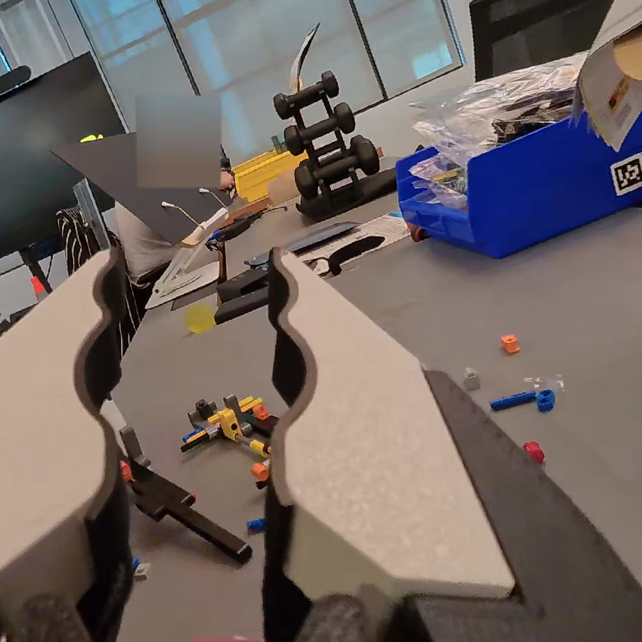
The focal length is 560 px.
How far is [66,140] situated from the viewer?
11.245ft

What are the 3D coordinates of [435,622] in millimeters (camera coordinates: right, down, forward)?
(11, 32, 64)

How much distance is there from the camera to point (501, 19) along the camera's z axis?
1.489 metres

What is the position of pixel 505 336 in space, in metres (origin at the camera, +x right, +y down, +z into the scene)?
(0.115, 0.010, 0.411)

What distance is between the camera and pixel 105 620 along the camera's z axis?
27.1 cm

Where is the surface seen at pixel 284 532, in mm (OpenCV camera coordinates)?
(-6, 29, 77)

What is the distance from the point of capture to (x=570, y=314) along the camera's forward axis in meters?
0.434

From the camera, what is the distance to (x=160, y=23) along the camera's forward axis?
4627mm

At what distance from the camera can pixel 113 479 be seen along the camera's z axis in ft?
0.229

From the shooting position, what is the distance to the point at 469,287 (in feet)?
1.787

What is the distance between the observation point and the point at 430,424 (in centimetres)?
8.9

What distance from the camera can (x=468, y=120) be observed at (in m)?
0.593
